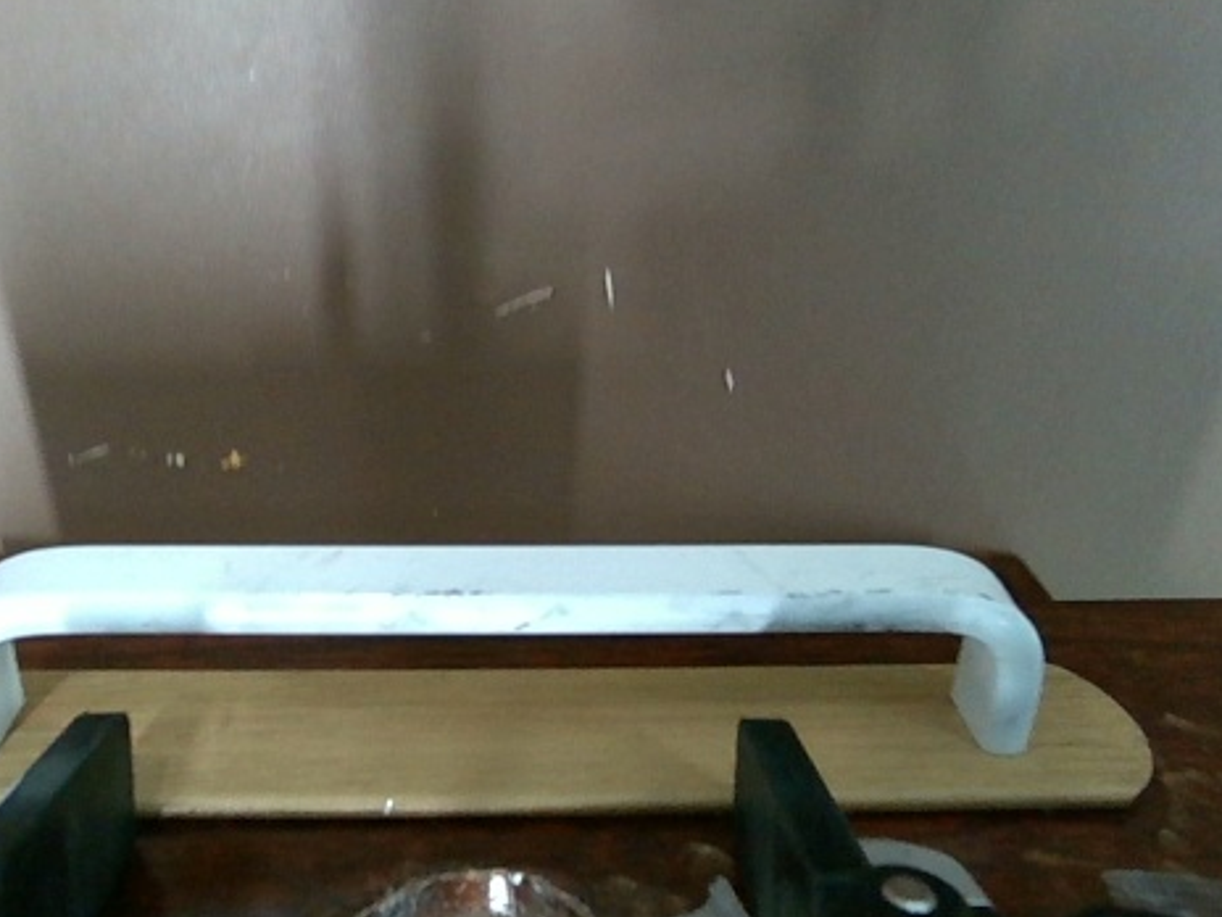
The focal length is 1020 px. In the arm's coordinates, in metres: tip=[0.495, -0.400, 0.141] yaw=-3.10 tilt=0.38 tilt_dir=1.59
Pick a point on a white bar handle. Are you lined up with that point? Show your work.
White bar handle: pixel (493, 588)
Spot straight below the gripper: (463, 340)
Gap right in the image ~ 0.010 m
Gap up in the image ~ 0.013 m (as if seen from straight overhead; perspective puts the point's pixel below the landing spot)
Image right, in the arm's axes = (cos(yaw), sin(yaw)) = (cos(-3.10), sin(-3.10)) = (-0.999, -0.042)
Image up, in the arm's axes = (-sin(yaw), cos(yaw)) = (0.042, -0.999)
Move = gap right * image right + gap up * image up = 0.010 * (-0.999, -0.042) + 0.013 * (0.042, -0.999) = (-0.009, -0.013) m
Goal = tip + move = (0.495, -0.400) + (-0.009, -0.013) = (0.486, -0.413) m
Length of the move = sqrt((-0.009)**2 + (-0.013)**2) = 0.016 m
Lined up (within 0.02 m)? 0.016 < 0.02, so yes
